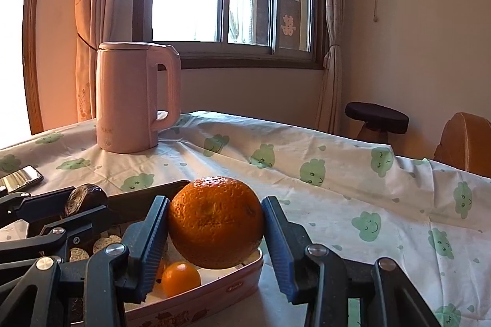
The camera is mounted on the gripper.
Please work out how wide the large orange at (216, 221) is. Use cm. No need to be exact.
4 centimeters

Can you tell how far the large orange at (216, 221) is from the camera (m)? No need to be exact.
0.10 meters

